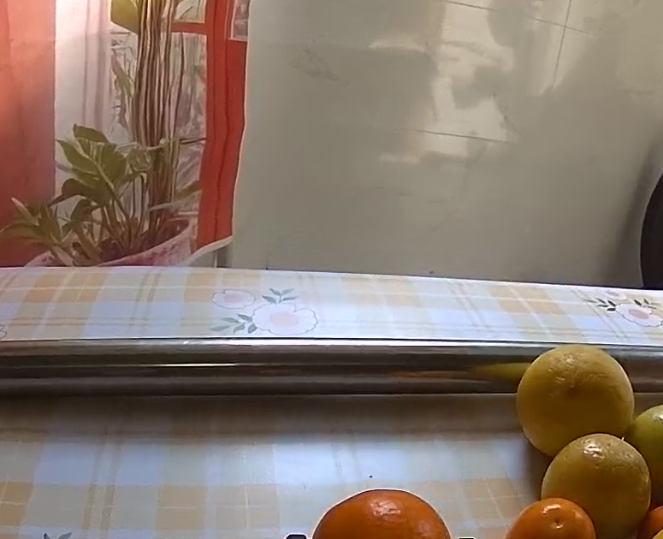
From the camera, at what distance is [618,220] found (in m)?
1.54

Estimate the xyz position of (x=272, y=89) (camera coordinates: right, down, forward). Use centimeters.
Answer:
(-12.5, -37.9, 130.0)

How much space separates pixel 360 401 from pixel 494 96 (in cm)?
122.2

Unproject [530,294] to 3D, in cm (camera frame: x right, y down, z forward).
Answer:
(14.6, 1.6, 45.6)

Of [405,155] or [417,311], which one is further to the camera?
[405,155]

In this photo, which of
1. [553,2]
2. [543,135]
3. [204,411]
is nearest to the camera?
[204,411]

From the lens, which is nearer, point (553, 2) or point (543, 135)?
point (553, 2)

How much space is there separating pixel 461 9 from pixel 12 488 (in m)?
1.31

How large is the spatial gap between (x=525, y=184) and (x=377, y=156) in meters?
0.37

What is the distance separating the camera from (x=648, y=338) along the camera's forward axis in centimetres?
41.4

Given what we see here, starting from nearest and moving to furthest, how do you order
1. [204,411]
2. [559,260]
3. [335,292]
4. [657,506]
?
[657,506] < [204,411] < [335,292] < [559,260]

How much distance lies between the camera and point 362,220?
1.47 m

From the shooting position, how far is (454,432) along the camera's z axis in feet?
0.97

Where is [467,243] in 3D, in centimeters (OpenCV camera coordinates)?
(32.7, -6.8, 153.6)

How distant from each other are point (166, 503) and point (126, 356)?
7.8cm

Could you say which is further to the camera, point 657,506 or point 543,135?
point 543,135

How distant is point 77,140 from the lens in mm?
872

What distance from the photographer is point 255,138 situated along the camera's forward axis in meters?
1.33

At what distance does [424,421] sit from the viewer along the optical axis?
30.3cm

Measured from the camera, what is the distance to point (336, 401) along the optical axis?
1.014 feet

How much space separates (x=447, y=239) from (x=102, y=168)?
0.87 meters

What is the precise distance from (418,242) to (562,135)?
0.44 meters

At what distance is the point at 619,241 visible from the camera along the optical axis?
156.6 cm
